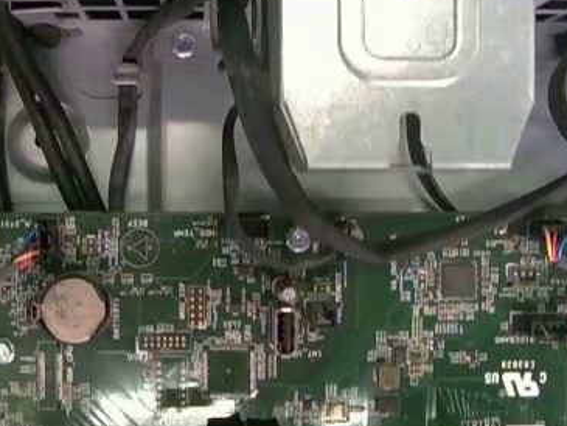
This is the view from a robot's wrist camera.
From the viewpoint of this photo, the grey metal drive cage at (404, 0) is 12 centimetres away.
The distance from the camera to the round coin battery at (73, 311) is 19 centimetres.
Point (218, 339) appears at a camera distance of 20 centimetres.
